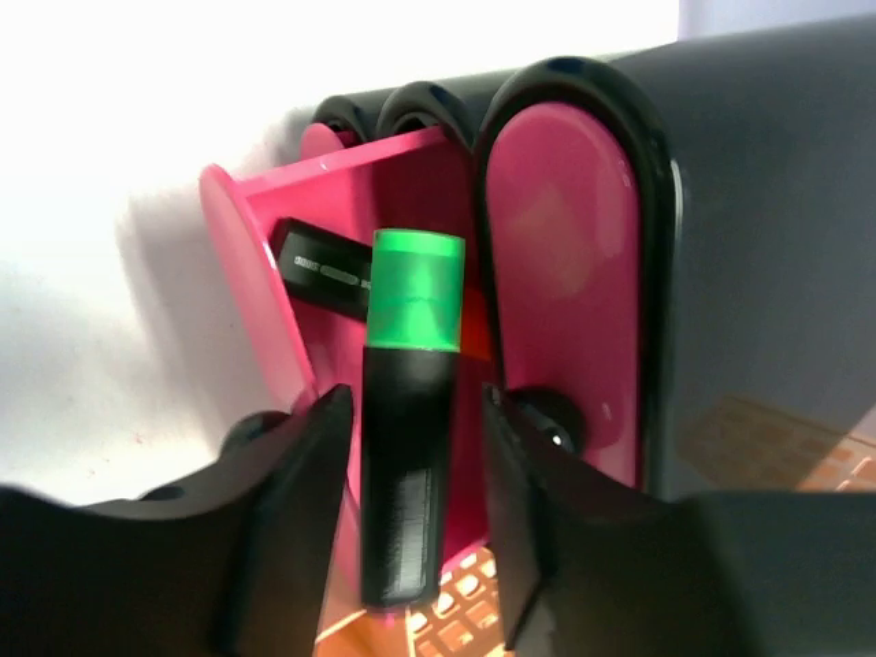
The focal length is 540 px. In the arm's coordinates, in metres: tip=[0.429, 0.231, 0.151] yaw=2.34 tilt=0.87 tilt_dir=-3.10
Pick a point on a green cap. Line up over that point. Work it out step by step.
Green cap: pixel (418, 266)
Going straight down, the gripper lands at: (415, 396)
Error right in the picture ≈ 0.000 m
Error up in the picture ≈ 0.036 m
Picture right, in the arm's axes = (cos(yaw), sin(yaw)) = (cos(2.34), sin(2.34)) = (-0.696, 0.718)
Picture up, in the arm's axes = (-sin(yaw), cos(yaw)) = (-0.718, -0.696)
Move = error right × picture right + error up × picture up = 0.000 × (-0.696, 0.718) + 0.036 × (-0.718, -0.696) = (-0.026, -0.025) m
Target = tip + move = (0.429, 0.231) + (-0.026, -0.025) = (0.403, 0.206) m
Length of the move = √((-0.026)² + (-0.025)²) = 0.036 m
Lined up already (within 0.02 m)? 0.036 ≥ 0.02, so no
